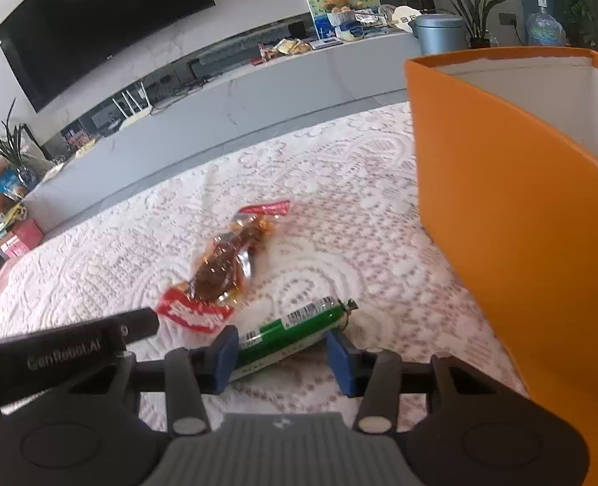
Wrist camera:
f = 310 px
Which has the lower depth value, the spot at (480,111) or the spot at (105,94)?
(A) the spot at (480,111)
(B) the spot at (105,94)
(A) the spot at (480,111)
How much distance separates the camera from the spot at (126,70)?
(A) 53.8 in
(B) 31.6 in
(A) 53.8 in
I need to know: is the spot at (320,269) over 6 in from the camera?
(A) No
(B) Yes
(B) Yes
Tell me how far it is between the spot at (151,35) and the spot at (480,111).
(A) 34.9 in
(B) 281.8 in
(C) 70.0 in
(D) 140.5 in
(C) 70.0 in
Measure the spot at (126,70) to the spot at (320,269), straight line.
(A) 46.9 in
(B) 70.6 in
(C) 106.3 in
(B) 70.6 in
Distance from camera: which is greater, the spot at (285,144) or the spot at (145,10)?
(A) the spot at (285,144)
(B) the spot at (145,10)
(B) the spot at (145,10)
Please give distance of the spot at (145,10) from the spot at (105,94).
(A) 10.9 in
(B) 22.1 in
(B) 22.1 in
